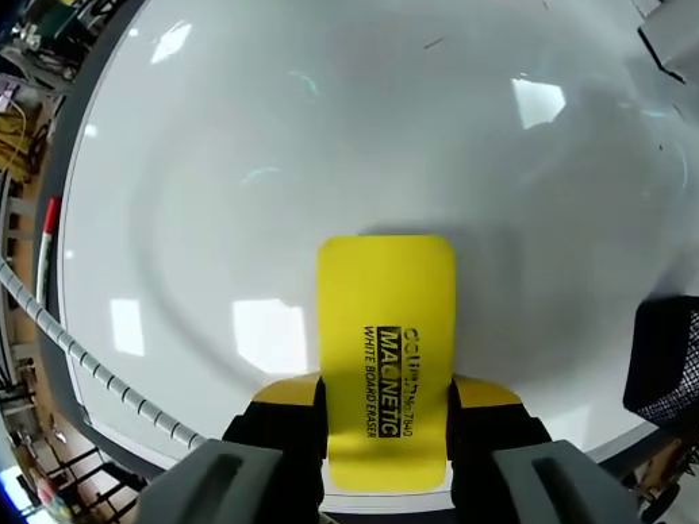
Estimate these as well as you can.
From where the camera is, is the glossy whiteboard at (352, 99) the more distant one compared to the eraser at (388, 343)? Yes.
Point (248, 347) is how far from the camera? 5.2 inches or so.
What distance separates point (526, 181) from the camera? Looks like 4.5 inches.
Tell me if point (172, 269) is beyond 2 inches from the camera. Yes.
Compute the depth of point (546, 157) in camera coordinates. About 4.5 inches from the camera.
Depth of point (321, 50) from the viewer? Roughly 5.3 inches.
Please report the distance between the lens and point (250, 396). About 5.2 inches from the camera.
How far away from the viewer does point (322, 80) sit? It's roughly 5.2 inches from the lens.
